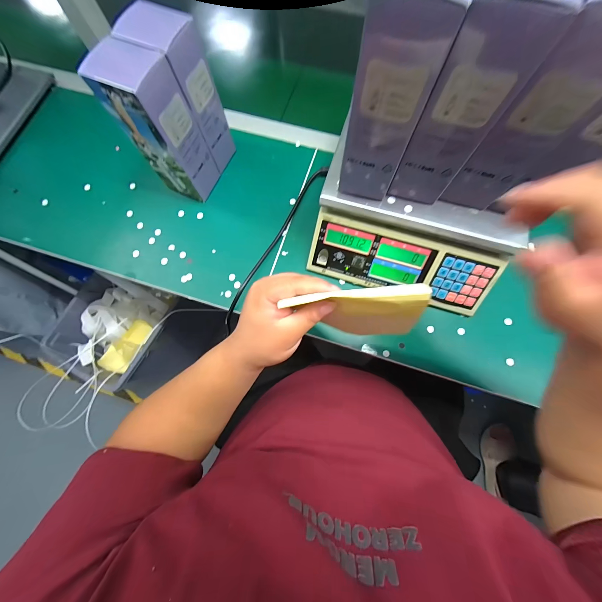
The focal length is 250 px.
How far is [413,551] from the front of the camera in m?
0.193

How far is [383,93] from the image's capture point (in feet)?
0.730

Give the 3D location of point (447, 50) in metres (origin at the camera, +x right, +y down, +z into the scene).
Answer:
(0.108, -0.185, 0.187)

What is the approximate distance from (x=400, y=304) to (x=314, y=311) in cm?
8.1

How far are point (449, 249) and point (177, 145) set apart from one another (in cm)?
41.2

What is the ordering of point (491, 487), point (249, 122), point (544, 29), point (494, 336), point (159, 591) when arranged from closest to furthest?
point (159, 591) → point (544, 29) → point (494, 336) → point (249, 122) → point (491, 487)

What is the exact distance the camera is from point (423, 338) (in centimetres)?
40.3

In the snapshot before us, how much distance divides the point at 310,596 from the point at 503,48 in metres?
0.397

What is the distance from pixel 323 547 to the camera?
0.182m

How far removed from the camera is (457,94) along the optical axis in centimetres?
21.9

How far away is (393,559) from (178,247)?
48.0cm

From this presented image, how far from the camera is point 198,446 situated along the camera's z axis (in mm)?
326

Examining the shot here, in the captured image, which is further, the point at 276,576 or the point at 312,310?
the point at 312,310

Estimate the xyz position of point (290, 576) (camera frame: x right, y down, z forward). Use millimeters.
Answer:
(-7, 181, 167)

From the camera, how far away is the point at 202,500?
0.679 feet

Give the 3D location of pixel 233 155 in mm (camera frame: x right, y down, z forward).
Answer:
(-129, -276, 483)

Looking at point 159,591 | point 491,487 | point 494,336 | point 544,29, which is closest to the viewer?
point 159,591

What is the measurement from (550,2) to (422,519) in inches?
15.06

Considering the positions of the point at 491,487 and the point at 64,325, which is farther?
the point at 491,487

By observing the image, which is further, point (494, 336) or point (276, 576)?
point (494, 336)

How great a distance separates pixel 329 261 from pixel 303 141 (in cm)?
27.1

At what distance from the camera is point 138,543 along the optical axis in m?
0.169

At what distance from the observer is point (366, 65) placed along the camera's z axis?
0.689ft
